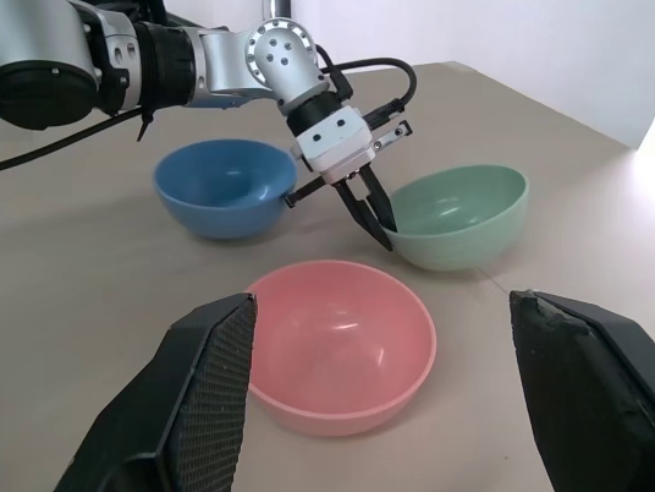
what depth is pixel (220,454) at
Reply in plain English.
3.0 inches, roughly.
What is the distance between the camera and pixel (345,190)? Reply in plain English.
Approximately 15.5 inches.
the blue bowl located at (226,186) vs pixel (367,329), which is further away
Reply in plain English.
The blue bowl located at (226,186) is further away.
